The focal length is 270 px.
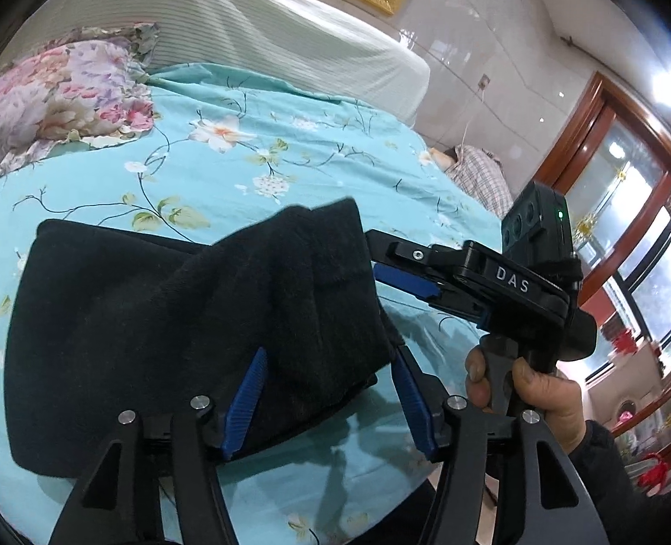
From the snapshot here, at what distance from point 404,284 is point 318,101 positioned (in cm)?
60.1

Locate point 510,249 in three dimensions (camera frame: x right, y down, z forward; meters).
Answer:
(0.142, -0.020, 0.182)

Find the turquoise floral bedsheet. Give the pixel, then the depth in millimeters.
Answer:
[248, 164], 344 millimeters

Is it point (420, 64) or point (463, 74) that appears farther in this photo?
point (463, 74)

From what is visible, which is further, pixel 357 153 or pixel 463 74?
pixel 463 74

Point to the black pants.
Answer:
(161, 319)

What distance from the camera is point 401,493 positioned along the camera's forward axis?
0.143m

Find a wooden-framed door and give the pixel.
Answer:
(615, 164)

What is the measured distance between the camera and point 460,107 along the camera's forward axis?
1.173 meters

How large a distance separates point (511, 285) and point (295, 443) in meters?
0.159

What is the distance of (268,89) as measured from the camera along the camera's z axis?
1.641 feet

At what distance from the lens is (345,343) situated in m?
0.136

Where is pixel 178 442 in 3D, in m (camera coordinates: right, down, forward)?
(-0.042, 0.045, 0.051)

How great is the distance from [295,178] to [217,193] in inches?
4.58

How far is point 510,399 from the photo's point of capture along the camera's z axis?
134 millimetres

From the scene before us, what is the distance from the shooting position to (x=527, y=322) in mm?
128

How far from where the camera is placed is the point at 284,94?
519mm

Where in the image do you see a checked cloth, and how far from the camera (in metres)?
(477, 172), 1.321 metres

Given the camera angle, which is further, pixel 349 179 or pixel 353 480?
pixel 349 179

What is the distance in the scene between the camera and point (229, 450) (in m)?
0.059

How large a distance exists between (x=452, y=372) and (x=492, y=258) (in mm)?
157
